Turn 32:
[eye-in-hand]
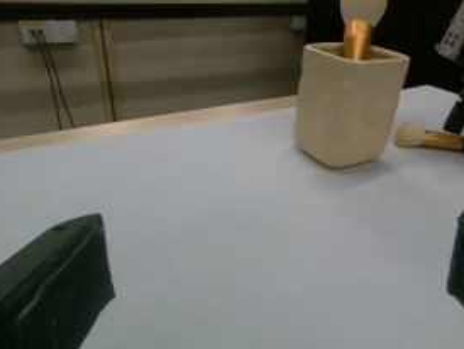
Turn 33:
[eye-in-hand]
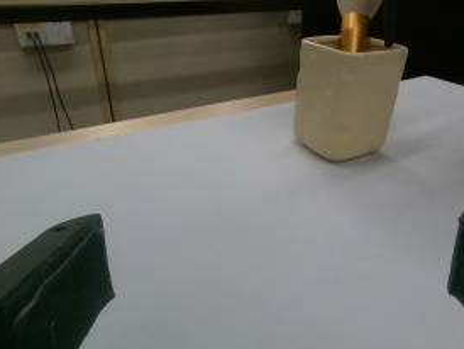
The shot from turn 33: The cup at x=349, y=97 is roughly 3.9 in across.
